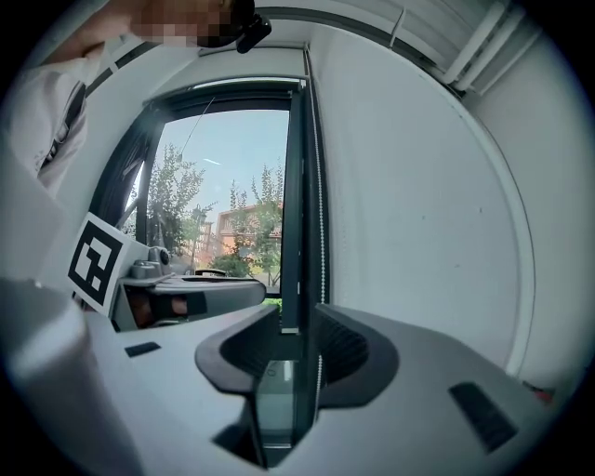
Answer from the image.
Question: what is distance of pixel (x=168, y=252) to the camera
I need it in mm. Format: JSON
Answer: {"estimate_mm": 452}

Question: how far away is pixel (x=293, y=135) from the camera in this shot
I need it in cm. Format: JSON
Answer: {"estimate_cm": 34.0}

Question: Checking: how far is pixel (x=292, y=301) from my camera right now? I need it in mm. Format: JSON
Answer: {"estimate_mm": 252}

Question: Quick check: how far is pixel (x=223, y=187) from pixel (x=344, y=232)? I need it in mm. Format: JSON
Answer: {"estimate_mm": 471}

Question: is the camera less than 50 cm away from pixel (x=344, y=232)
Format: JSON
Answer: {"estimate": true}

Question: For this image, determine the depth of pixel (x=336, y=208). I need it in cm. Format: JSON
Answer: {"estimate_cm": 22.7}

